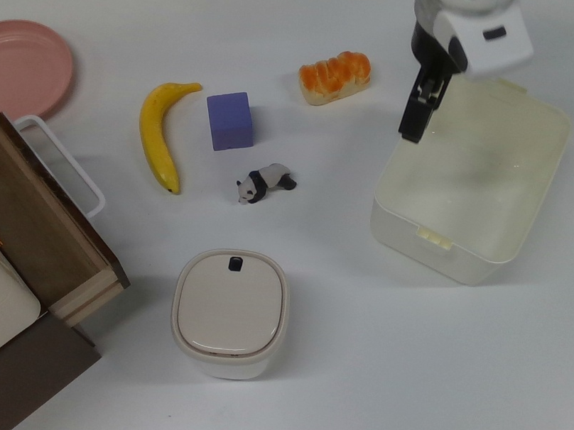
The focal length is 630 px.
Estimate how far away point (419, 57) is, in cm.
65.4
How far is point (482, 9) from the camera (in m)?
0.559
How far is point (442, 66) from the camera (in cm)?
64.4
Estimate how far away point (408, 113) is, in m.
0.678
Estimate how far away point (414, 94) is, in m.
0.658
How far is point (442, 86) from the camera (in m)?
0.687
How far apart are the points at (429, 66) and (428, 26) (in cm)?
5.8
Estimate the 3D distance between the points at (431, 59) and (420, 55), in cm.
1.3
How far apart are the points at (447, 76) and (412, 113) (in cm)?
5.7
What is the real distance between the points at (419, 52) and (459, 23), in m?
0.086
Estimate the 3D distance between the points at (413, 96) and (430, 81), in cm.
3.0
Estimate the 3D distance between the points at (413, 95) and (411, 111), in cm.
2.1
